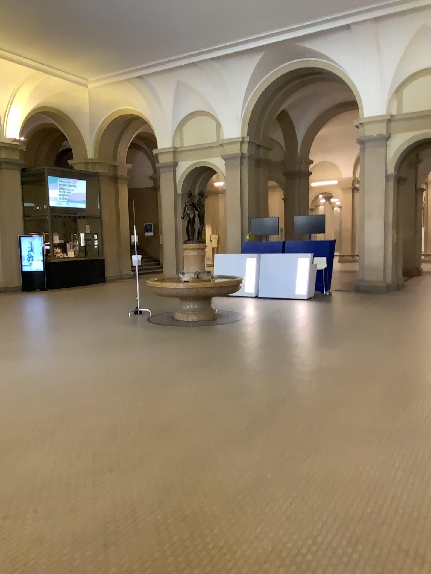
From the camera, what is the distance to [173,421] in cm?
411

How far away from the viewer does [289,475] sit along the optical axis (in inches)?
125

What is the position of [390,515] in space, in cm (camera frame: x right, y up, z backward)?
(99, -133, -269)

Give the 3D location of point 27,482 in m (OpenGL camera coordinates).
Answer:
(-1.24, -1.33, -3.14)

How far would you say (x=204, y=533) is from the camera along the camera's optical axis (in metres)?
2.56

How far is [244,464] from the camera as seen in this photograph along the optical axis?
334cm

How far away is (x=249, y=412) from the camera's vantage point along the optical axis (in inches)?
168

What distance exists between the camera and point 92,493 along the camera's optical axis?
2.99 meters

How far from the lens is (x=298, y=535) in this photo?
2529mm

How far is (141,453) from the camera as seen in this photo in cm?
354

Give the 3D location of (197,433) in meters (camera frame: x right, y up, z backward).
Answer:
(-0.14, -1.24, -3.87)

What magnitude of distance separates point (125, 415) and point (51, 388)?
114 centimetres

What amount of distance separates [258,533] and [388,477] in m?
1.05

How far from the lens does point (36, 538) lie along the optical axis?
8.35 feet
